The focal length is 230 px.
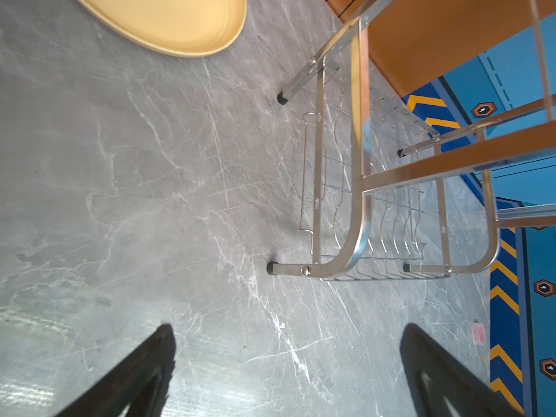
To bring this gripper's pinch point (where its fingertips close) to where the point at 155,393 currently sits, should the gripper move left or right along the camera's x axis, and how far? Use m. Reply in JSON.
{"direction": "left", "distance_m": 0.046}

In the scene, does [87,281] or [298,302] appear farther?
[298,302]

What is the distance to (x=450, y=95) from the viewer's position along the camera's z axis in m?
0.53

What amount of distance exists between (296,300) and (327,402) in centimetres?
14.2

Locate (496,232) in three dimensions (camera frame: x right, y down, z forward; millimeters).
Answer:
(332, 34, 339)

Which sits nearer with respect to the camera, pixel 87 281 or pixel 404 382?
pixel 87 281

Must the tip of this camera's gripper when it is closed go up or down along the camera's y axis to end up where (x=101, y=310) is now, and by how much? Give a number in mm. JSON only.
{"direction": "down", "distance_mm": 33}

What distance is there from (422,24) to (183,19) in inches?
17.21

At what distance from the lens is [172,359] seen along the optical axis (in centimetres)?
9.5

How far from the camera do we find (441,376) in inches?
2.85

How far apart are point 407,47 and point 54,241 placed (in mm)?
633

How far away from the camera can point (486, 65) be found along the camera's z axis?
0.45 m

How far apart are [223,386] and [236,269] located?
4.47 inches

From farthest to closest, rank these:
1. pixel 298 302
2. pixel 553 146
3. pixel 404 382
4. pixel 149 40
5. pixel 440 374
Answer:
1. pixel 404 382
2. pixel 298 302
3. pixel 149 40
4. pixel 553 146
5. pixel 440 374

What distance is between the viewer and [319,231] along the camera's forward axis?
24.4 cm

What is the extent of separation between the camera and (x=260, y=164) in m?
0.31

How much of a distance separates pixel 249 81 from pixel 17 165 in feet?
0.81

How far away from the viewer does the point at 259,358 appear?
0.918 feet

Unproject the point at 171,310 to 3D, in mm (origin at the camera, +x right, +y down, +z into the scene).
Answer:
(-105, 95, 239)

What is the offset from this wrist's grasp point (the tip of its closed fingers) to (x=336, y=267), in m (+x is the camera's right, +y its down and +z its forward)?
(0.046, -0.003, 0.102)

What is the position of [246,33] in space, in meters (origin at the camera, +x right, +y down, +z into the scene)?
(-0.043, -0.229, 0.326)

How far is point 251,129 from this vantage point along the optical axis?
31.2cm

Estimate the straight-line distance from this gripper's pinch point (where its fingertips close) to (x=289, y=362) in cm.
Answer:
24.5

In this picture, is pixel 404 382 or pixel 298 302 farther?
pixel 404 382

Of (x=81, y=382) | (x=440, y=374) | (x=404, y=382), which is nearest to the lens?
(x=440, y=374)

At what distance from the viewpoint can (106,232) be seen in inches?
8.69

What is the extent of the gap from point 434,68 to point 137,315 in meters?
0.66
